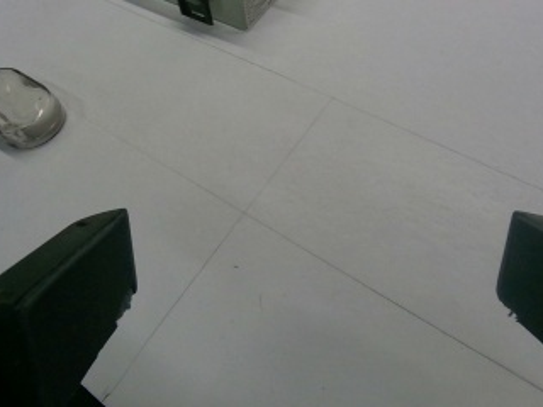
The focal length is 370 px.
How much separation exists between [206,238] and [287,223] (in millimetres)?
43

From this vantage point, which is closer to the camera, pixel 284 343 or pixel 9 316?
pixel 9 316

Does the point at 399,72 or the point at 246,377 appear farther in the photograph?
the point at 399,72

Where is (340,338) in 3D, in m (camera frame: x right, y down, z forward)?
(0.031, 0.061, 0.166)

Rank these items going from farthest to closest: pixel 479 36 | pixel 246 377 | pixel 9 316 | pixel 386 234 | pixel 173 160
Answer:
pixel 479 36, pixel 173 160, pixel 386 234, pixel 246 377, pixel 9 316

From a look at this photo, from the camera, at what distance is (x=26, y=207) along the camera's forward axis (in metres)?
0.21

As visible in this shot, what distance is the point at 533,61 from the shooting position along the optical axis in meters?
0.23

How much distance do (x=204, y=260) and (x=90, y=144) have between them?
0.11 metres

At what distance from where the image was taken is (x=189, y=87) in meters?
0.24

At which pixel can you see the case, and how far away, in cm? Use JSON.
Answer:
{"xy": [12, 105], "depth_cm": 22.7}

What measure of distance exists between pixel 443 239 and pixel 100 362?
0.573ft

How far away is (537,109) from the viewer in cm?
21.2

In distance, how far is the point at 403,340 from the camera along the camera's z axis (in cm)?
16.3

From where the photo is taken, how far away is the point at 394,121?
0.22 metres

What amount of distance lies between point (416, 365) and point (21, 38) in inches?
13.55

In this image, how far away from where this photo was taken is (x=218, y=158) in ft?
0.71

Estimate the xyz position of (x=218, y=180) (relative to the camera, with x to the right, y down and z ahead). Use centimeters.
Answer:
(-3.0, -1.3, 20.9)

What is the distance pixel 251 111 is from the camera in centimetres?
22.9
